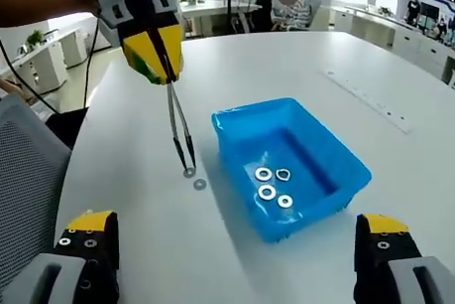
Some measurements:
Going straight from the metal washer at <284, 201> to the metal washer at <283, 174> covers 40 mm.
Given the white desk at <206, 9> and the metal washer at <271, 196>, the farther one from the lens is the white desk.
